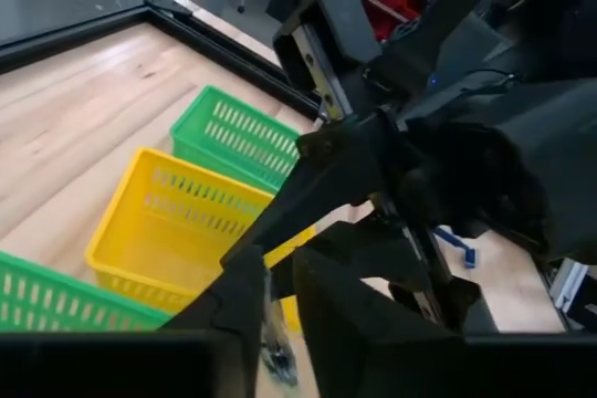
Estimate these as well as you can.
Prompt: Robot, is the yellow bin seen at (x=181, y=211) under 100 mm from your finger tips?
Response: no

Prompt: Estimate how far the green bin seen at (x=230, y=138) sits to the left or right of the gripper tips.
Response: Estimate: 30 mm left.

Prompt: How far ahead, along the approach direction, is the green bin seen at (x=230, y=138) from the gripper fingers?
Response: Still 306 mm.

